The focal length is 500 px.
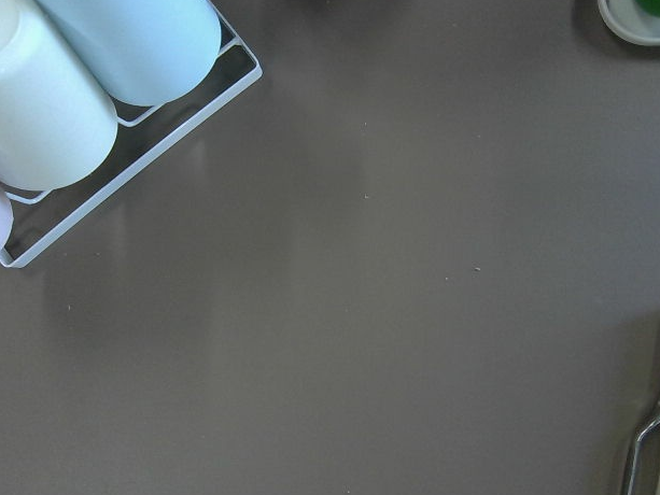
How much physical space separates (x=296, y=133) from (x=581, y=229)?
209 millimetres

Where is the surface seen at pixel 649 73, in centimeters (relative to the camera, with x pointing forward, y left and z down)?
(35.1, -22.4, -12.2)

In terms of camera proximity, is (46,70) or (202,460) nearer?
(46,70)

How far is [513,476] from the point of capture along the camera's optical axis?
13.24 inches

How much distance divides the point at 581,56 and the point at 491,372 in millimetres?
231

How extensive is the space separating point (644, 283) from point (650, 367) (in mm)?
56

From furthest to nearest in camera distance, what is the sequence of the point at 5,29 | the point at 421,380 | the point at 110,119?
the point at 421,380 > the point at 110,119 > the point at 5,29

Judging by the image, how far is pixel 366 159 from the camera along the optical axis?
35.5cm

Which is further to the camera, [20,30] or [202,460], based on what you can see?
[202,460]

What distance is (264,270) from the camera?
35.2 cm

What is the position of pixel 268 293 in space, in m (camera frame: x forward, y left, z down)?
(0.351, 0.043, 0.032)

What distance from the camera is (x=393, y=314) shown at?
1.137 ft

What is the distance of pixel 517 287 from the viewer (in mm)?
345

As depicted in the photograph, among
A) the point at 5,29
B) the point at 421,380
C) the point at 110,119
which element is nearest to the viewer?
the point at 5,29

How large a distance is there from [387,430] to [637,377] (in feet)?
0.566

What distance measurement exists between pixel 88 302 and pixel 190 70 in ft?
0.620

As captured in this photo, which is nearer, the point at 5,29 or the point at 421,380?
the point at 5,29

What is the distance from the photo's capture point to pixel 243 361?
34.9 centimetres

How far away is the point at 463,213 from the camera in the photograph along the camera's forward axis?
35.0cm

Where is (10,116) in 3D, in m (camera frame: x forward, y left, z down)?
(0.221, 0.143, -0.058)

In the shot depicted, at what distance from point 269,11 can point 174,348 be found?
25.3cm

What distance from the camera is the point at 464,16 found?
0.359 m

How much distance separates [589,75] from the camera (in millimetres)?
353
